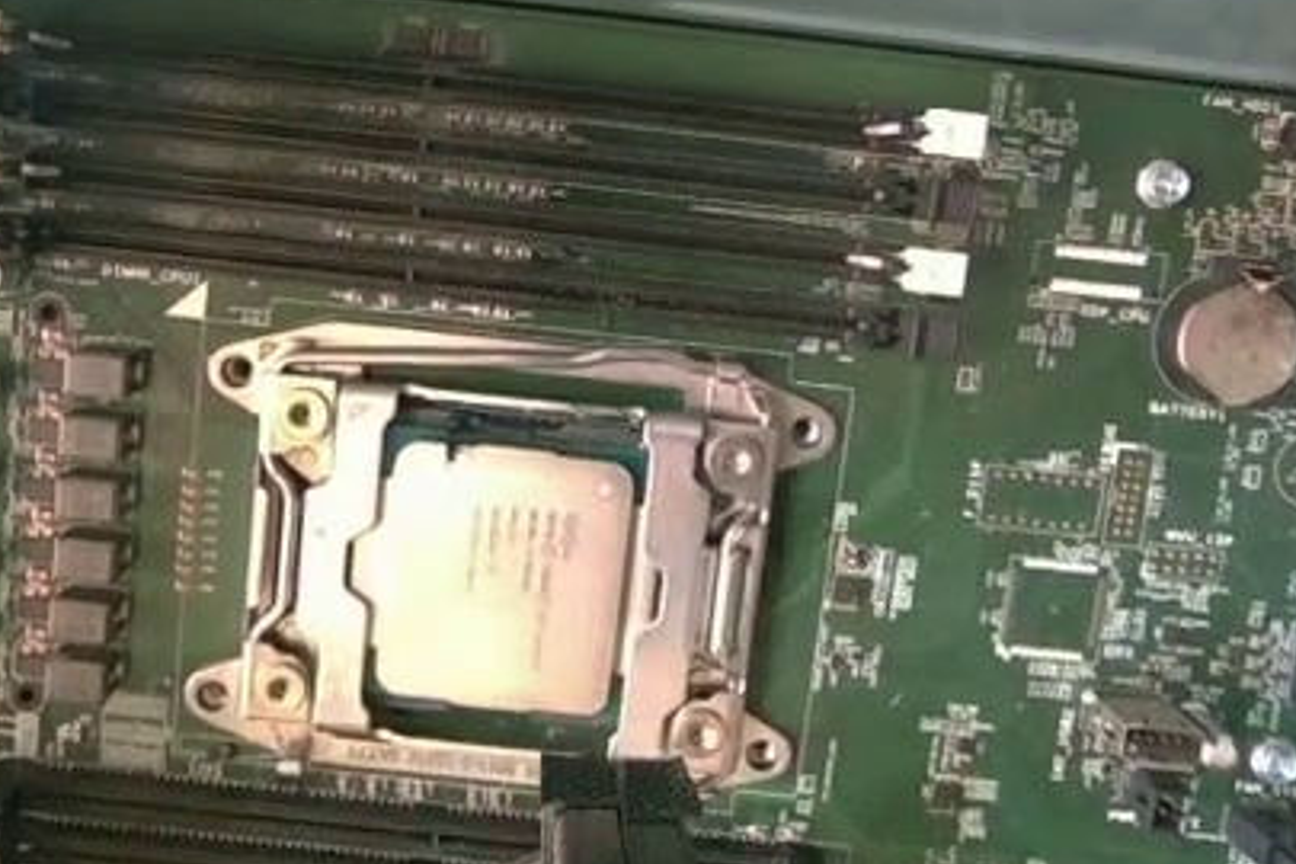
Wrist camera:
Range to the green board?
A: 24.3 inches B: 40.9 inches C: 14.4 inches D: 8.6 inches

D

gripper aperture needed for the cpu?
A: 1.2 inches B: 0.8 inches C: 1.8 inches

C

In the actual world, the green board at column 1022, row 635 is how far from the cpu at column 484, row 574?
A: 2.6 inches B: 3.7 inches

B

